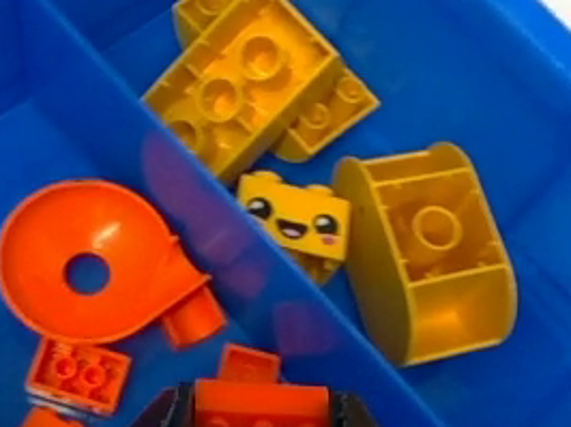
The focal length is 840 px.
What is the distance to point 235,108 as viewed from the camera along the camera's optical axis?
24.0cm

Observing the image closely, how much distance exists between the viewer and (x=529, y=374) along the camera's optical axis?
0.862ft

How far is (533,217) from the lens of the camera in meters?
0.253

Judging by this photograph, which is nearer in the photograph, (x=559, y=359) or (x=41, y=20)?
(x=41, y=20)

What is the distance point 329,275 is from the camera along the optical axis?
0.794ft

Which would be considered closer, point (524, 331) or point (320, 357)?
point (320, 357)

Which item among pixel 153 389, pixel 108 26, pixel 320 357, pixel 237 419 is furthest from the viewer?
pixel 108 26

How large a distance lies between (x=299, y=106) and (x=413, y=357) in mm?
78

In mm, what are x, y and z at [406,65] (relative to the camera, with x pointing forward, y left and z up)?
(256, -36, 43)

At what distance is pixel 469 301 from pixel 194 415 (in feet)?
0.381

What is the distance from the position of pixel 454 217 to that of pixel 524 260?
47 millimetres

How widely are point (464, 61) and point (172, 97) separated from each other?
8.3 cm

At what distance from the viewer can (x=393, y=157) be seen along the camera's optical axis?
0.252 metres

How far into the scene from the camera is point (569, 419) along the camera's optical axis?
22.0 centimetres

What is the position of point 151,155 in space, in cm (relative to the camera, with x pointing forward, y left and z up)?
(22.0, 3.4, 1.4)

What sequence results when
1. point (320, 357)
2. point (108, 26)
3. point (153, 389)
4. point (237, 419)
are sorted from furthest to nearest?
1. point (108, 26)
2. point (153, 389)
3. point (320, 357)
4. point (237, 419)

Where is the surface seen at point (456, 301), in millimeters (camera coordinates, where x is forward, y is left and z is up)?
(229, -47, -24)

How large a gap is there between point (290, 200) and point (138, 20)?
0.086 meters

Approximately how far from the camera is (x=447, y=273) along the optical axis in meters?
0.234

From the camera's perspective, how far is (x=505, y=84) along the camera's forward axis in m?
0.231

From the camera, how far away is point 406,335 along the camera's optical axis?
0.732 feet

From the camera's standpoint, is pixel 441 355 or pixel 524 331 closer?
pixel 441 355

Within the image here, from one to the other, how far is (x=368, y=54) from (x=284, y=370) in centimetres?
10.1
